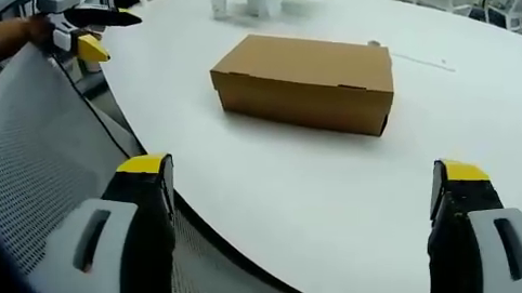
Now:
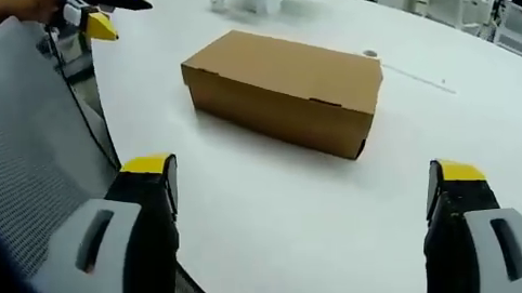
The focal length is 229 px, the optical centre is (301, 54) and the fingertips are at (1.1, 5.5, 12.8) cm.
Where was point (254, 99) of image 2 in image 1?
[282, 93]
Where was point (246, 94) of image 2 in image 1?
[274, 90]
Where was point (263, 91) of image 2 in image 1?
[292, 84]
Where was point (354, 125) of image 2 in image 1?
[376, 105]
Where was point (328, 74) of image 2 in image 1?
[346, 63]
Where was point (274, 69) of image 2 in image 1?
[298, 65]
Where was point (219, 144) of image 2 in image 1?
[251, 138]
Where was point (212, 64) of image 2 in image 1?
[240, 67]
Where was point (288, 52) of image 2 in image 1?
[306, 49]
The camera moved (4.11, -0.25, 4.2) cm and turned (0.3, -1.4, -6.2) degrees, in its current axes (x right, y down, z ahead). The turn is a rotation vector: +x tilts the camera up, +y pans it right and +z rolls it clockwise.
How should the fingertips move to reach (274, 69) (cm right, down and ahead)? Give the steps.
Same point in image 1: (298, 65)
Lens distortion: small
With the camera's turn undone = (298, 65) rotated by (-0.3, 1.4, 6.2) degrees = (302, 66)
Shift in x = 302 - 274 = 28 px
Pixels from centre = 302 - 301 = 1 px
Depth = (focal length * move right - pixels from centre * move ahead) / shift = (229 * 4.11 - 1 * 4.2) / 28 = (941.19 - 4.2) / 28 = 936.99 / 28 = 33.5 cm
Right of the camera = (x - centre x) * depth / focal length = (274 - 301) * 33.5 / 229 = -3.9 cm
Down from the camera = (y - centre y) * depth / focal length = (69 - 54) * 33.5 / 229 = 2.2 cm
Offset = (right, down, depth) - fingertips = (-3.9, 2.2, 33.5) - (1.1, 5.5, 12.8) = (-5.0, -3.3, 20.7) cm
Between the fingers? no
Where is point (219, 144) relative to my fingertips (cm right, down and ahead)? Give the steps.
Same point in image 1: (251, 138)
Lens distortion: too large to triangulate
Depth by eye: about 30.8 cm
Right of the camera: about -12.2 cm
Down from the camera: about 13.5 cm
Offset = (right, down, depth) - fingertips = (-12.2, 13.5, 30.8) - (1.1, 5.5, 12.8) = (-13.3, 8.0, 18.0) cm
Between the fingers? no
